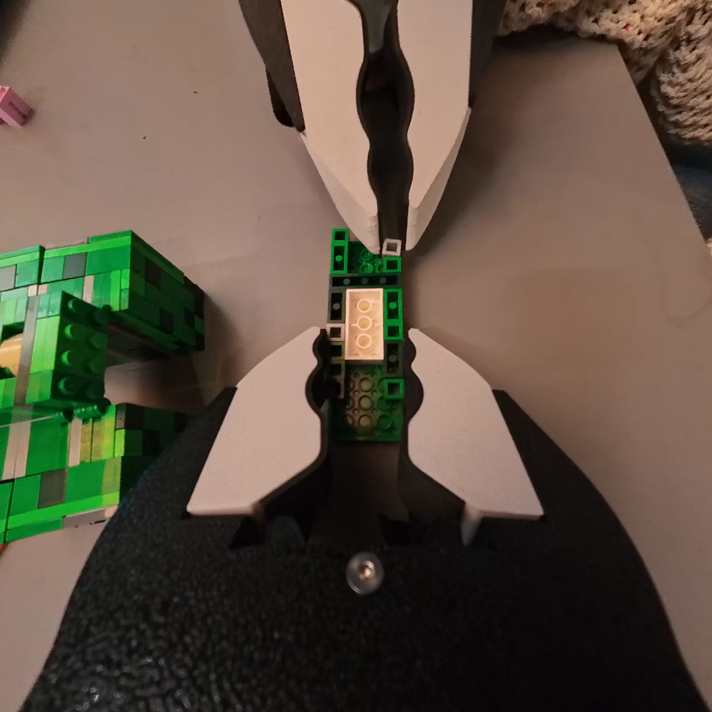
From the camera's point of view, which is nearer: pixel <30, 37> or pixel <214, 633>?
Pixel <214, 633>.
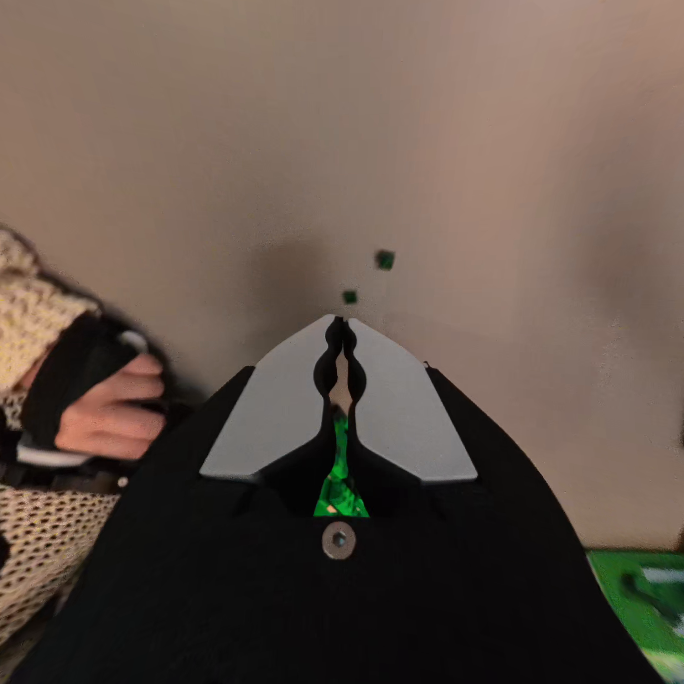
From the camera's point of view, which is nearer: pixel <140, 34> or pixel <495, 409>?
Pixel <140, 34>.
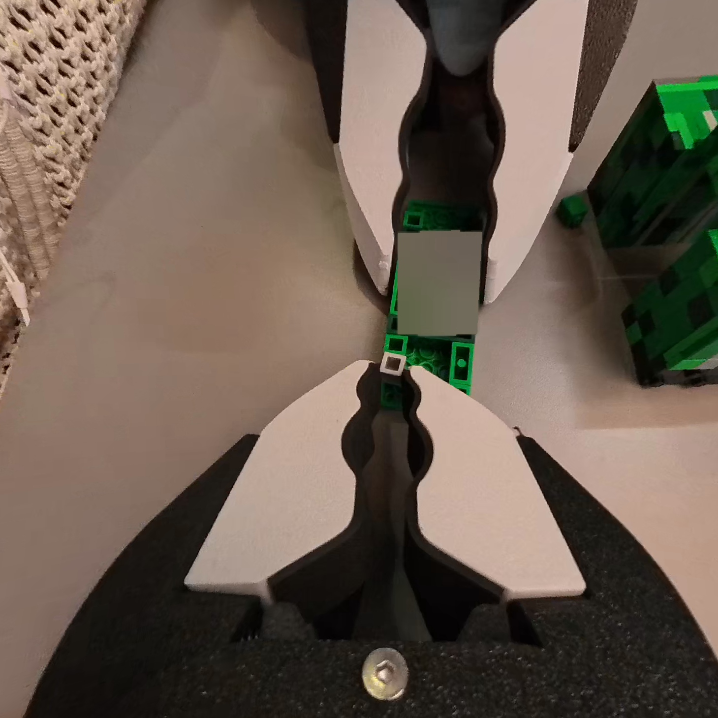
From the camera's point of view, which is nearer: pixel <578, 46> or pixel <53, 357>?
Pixel <578, 46>.
